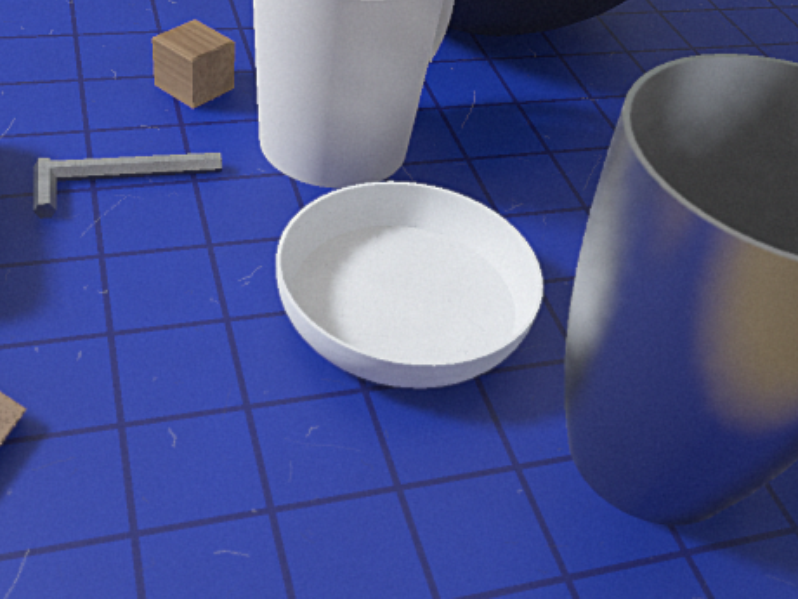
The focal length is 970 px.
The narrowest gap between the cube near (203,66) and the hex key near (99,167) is 1.5 inches.
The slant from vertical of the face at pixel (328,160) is 4°.
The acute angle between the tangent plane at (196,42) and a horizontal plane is 0°.
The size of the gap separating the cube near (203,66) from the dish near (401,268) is 3.9 inches.
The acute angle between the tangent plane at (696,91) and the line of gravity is 0°.
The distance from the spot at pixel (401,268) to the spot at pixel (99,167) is 5.0 inches.
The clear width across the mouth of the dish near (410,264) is 3.6 inches.
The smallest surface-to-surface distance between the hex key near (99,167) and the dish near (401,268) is 2.2 inches.
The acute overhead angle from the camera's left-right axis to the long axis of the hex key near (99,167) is 14°.
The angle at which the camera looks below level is 44°.
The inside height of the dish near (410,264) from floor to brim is 0.7 inches.
